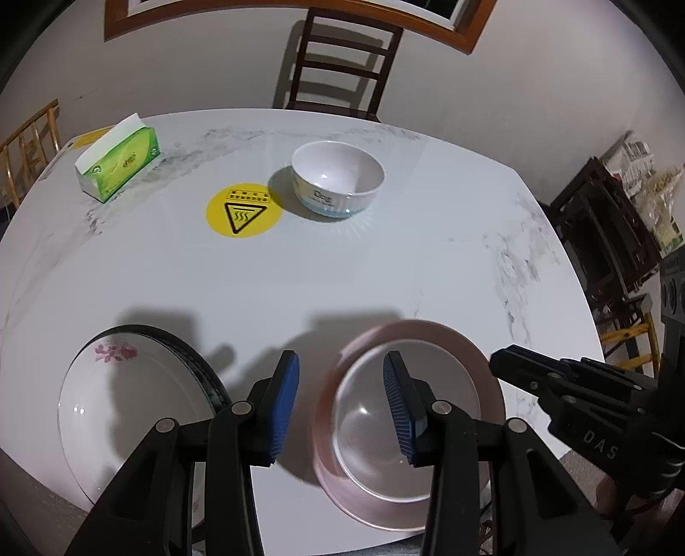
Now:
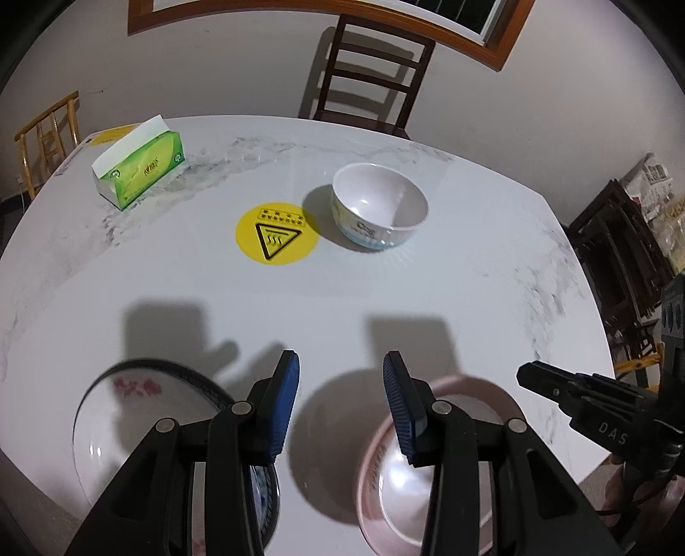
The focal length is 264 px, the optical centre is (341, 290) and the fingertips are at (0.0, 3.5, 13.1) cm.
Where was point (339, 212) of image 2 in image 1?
[298, 185]
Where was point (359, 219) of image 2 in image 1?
[316, 188]
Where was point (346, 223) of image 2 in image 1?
[305, 194]
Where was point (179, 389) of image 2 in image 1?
[153, 349]
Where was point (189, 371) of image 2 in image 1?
[162, 332]
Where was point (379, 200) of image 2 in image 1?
[340, 174]
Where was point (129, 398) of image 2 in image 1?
[109, 363]
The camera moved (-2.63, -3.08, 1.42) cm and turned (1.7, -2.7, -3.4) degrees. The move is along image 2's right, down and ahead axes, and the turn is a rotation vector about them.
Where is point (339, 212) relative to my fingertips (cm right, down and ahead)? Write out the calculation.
Match in image 1: (298, 185)
Lens distortion: too large to triangulate
Estimated depth ≈ 26.9 cm
Right of the camera ≈ -0.2 cm
Down from the camera ≈ -8.3 cm
From the fingertips = (right, down, depth) - fingertips = (-0.2, -8.3, 26.9) - (0.0, 3.5, 13.1) = (-0.2, -11.8, 13.8) cm
If I closed now, would that point be between the fingertips? no
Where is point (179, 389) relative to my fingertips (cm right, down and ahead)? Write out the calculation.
Match in image 1: (153, 349)
Lens distortion: too large to triangulate
Estimated depth ≈ 16.0 cm
Right of the camera ≈ -12.1 cm
Down from the camera ≈ 7.4 cm
From the fingertips = (right, down, depth) - fingertips = (-12.1, 7.4, 16.0) - (0.0, 3.5, 13.1) = (-12.1, 3.9, 2.9) cm
If I closed now, would that point be between the fingertips? no
